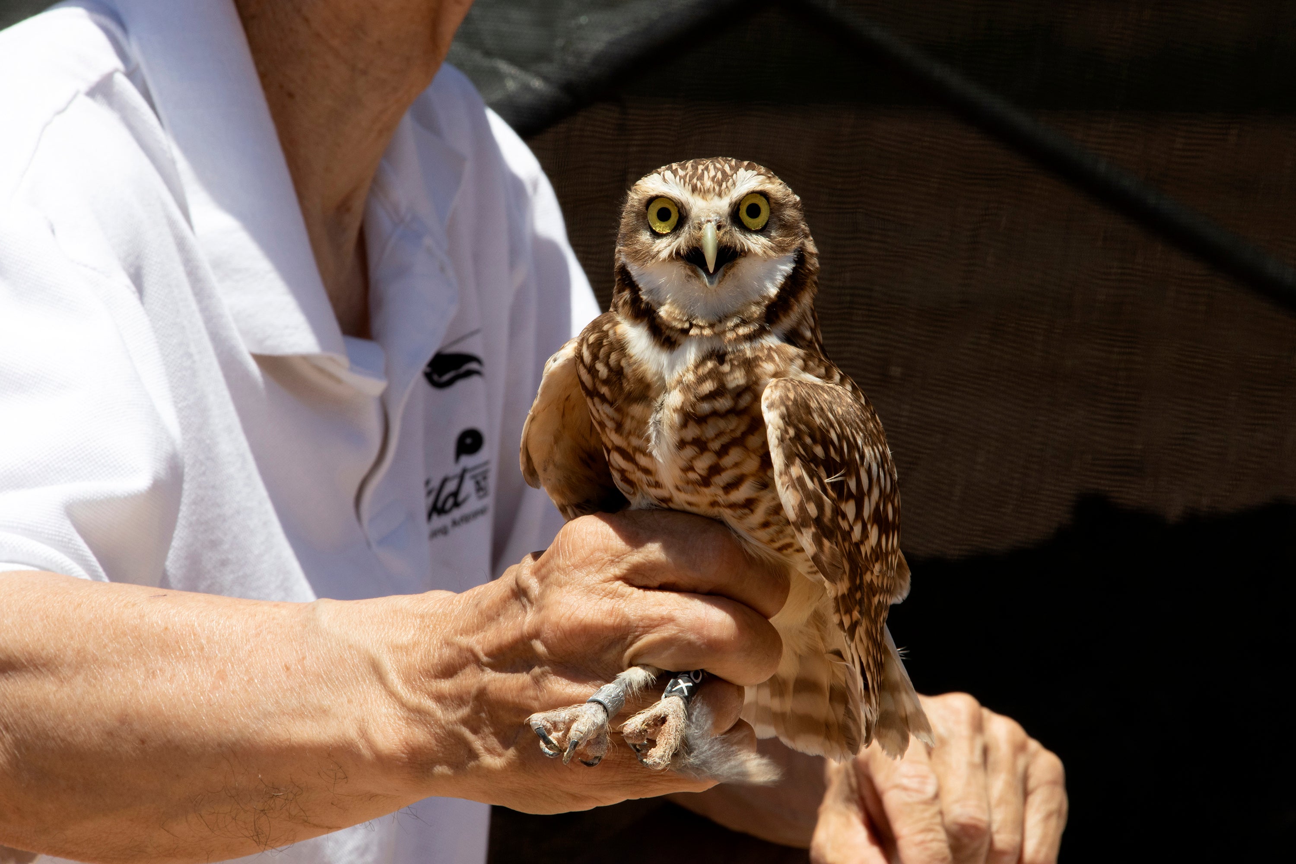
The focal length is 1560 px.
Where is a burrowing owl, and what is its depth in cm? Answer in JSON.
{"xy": [734, 459], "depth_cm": 51.3}
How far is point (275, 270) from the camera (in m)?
0.608
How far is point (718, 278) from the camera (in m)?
0.519
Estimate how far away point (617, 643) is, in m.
0.484
